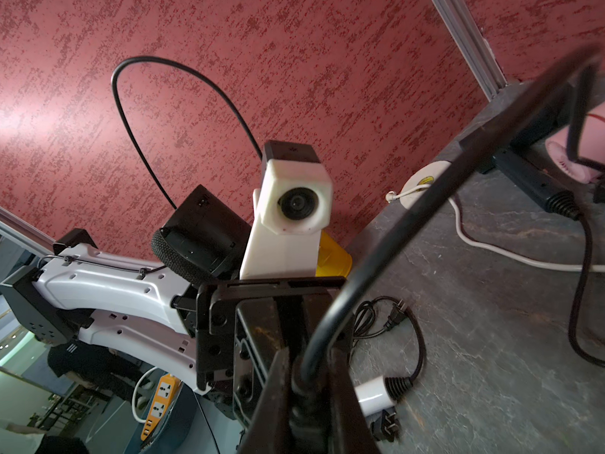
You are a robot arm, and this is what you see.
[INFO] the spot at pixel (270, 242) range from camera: 15.6cm
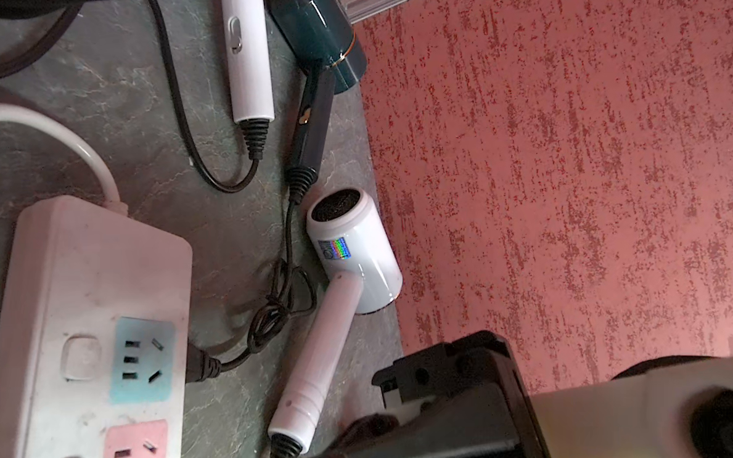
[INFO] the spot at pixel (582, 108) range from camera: 67.5cm
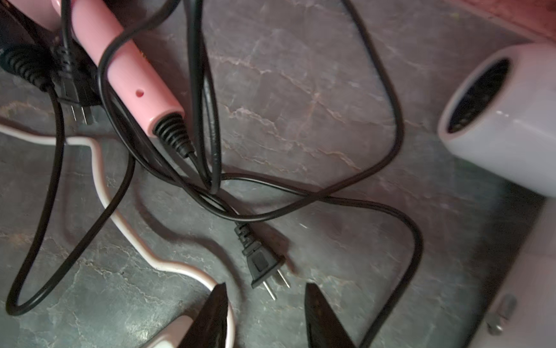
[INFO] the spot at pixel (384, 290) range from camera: 15.7cm
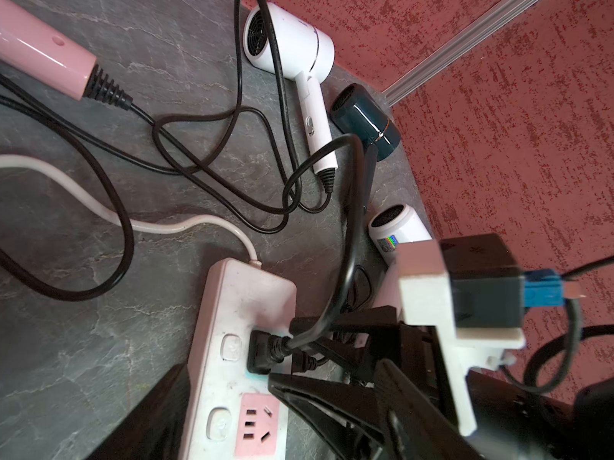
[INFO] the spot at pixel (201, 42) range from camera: 28.5cm
